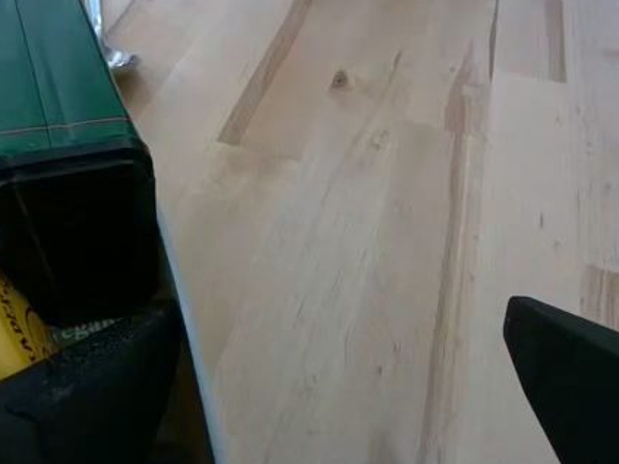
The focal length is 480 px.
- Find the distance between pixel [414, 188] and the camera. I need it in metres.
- The depth is 0.231 m.
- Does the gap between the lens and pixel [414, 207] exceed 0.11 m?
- yes
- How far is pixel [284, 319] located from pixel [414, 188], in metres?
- Looks like 0.093 m.
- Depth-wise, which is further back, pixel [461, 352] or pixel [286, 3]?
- I'd go with pixel [286, 3].
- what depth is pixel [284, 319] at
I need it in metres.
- That's 0.189 m.
